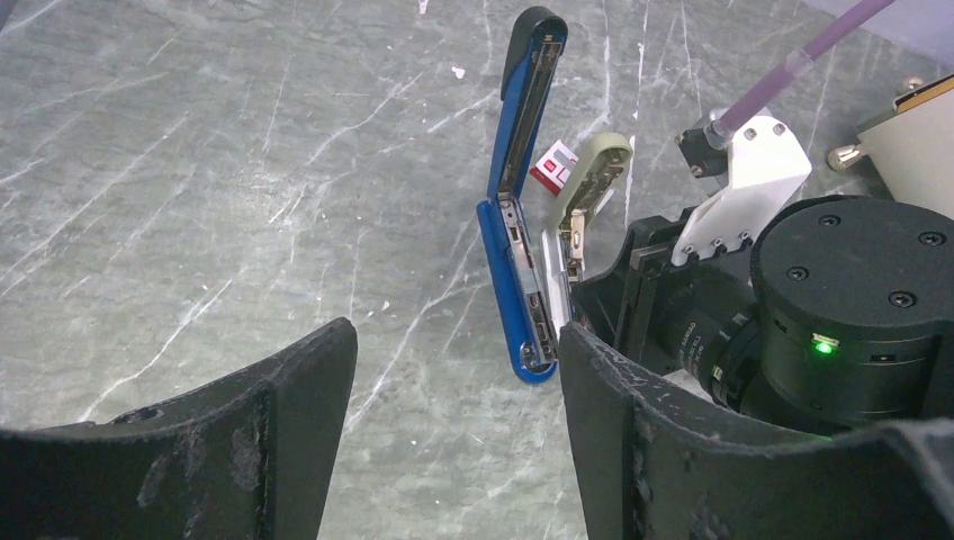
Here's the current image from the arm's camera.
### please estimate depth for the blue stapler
28.5 centimetres

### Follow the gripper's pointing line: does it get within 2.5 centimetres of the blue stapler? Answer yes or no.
no

